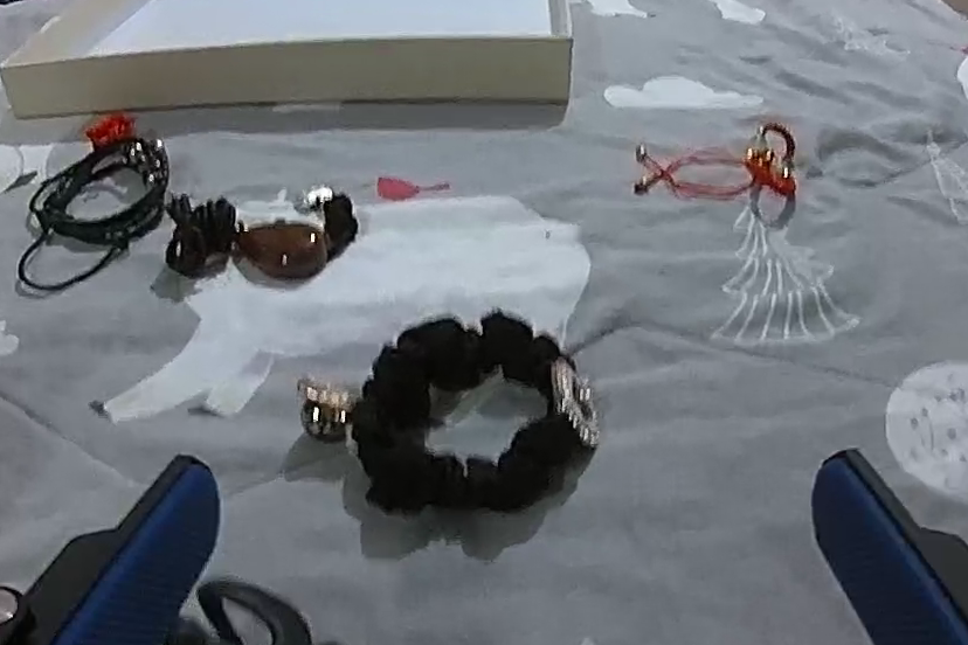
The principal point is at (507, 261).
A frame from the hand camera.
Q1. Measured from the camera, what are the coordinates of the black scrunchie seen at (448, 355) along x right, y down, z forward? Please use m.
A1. (-0.017, 0.030, 0.196)

